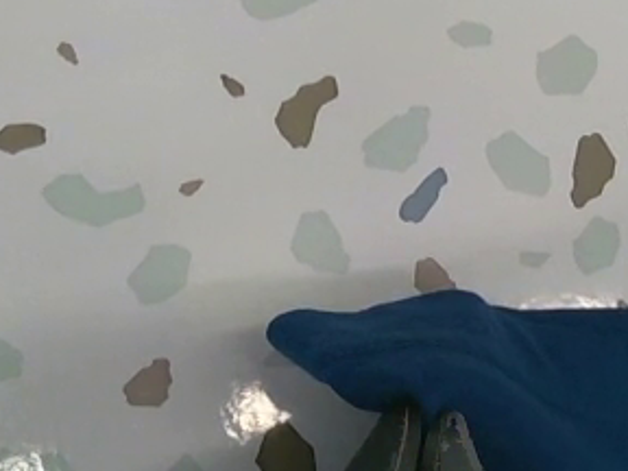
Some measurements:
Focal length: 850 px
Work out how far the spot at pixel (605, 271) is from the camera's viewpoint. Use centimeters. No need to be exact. 21 centimeters.
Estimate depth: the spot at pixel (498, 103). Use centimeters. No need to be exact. 21 centimeters.
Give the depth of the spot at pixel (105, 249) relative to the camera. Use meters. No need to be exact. 0.19 meters.
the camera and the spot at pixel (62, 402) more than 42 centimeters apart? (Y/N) N.
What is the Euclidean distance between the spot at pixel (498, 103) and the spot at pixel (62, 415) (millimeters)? 122 millimeters.
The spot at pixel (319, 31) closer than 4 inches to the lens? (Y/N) N.
